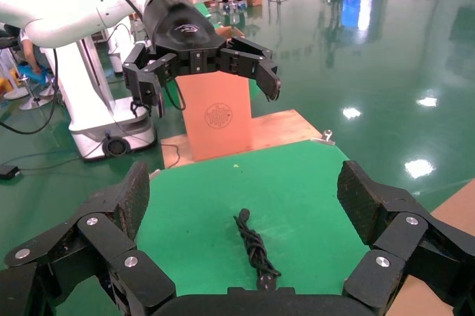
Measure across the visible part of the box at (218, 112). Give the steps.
Real span ≈ 32.9 cm
Edge pixels: (184, 119), (250, 107)
Span in the image = √((250 − 184)² + (119 − 107)²) = 67 px
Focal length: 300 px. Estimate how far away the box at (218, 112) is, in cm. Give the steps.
Distance = focal length × real span / span in the image = 300 × 32.9 / 67 = 147.3 cm
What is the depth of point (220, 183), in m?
0.757
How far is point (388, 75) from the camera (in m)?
2.118
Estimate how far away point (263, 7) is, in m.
4.012
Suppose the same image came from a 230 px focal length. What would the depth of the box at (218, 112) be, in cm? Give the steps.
Distance = focal length × real span / span in the image = 230 × 32.9 / 67 = 112.9 cm
